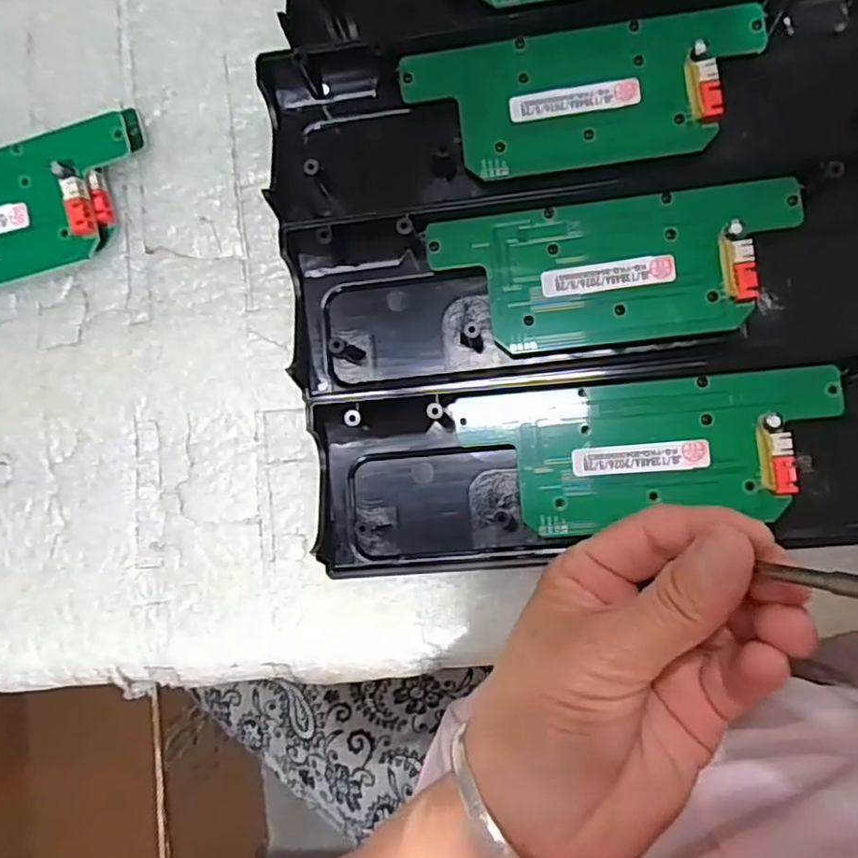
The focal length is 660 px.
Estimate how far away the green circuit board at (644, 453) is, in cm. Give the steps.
Edge pixels: (456, 438), (845, 405)
True span ≈ 14.3 cm
Apparent span = sqrt((845 - 456)^2 + (438 - 405)^2) = 390 px
Depth = focal length * true span / apparent span = 660 * 14.3 / 390 = 24.2 cm
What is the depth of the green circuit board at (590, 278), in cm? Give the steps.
Edge pixels: (430, 269), (804, 221)
True span ≈ 14.0 cm
Apparent span = sqrt((804 - 430)^2 + (269 - 221)^2) = 377 px
Depth = focal length * true span / apparent span = 660 * 14.0 / 377 = 24.5 cm
